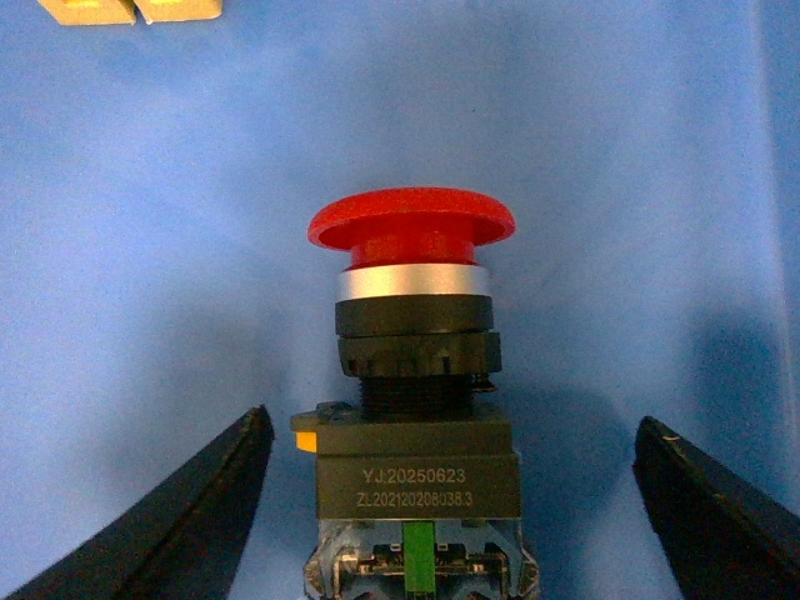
**Question:** What lateral correction lines the TCP up with the button @ (413, 231) in centimetres? Leave out the unit. Count right as positive.
**Answer:** -0.7

